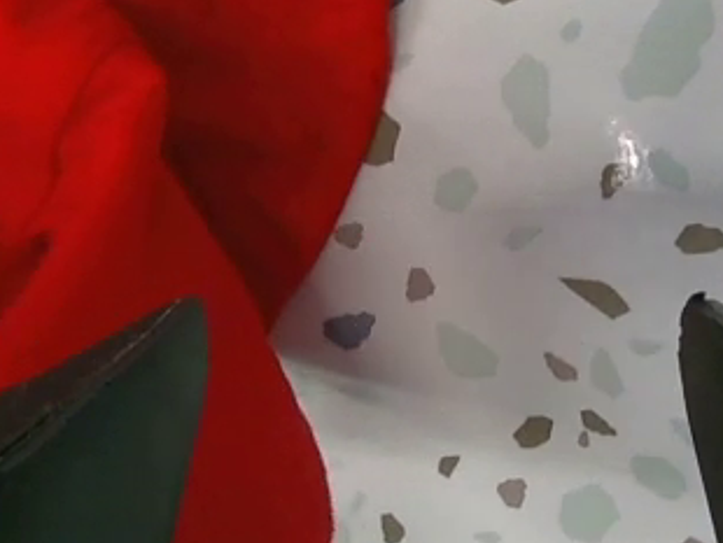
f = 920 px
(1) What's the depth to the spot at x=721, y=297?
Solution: 20.9 cm
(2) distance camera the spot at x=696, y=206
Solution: 20.4 cm
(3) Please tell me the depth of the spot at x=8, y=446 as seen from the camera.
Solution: 9.0 cm
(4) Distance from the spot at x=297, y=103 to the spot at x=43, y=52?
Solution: 6.3 cm
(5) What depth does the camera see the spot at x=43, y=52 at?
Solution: 21.9 cm
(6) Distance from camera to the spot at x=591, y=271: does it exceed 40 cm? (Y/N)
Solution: N
